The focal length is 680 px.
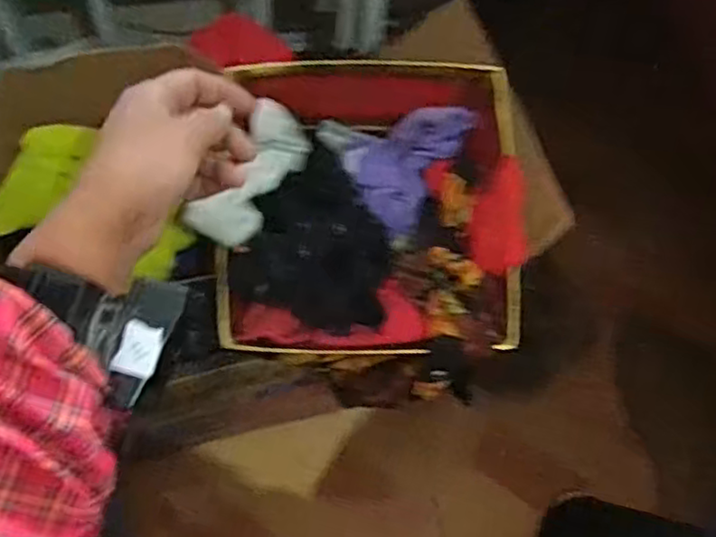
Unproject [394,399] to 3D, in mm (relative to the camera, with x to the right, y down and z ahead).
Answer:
(30, 117, 591)

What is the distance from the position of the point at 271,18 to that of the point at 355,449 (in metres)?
0.641

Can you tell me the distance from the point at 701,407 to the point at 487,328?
1.703ft

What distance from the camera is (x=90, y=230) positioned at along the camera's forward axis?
1.117 feet

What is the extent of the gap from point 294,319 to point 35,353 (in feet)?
0.846

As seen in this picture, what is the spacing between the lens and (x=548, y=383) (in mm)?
974

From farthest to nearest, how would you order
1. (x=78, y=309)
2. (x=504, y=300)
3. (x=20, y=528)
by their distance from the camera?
(x=504, y=300) > (x=78, y=309) > (x=20, y=528)

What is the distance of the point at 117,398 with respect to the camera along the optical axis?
1.102ft

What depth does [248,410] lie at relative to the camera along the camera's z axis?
842mm

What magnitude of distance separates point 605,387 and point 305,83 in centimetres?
58.4

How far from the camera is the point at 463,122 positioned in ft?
1.950

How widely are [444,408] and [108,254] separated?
2.396 ft

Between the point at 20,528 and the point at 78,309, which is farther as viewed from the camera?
the point at 78,309

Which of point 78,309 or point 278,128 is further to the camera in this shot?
point 278,128

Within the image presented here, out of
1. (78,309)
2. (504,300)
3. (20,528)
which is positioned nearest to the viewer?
(20,528)

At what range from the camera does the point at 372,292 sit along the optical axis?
54.0cm

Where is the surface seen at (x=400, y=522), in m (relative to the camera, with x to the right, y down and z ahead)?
(0.058, 0.360, 0.928)

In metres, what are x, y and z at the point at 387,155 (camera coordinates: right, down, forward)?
(0.023, -0.095, 0.599)

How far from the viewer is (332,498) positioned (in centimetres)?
96.5

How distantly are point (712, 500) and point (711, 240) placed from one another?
0.330m

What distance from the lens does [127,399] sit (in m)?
0.334

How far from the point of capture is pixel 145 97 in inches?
15.81

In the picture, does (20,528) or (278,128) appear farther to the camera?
(278,128)
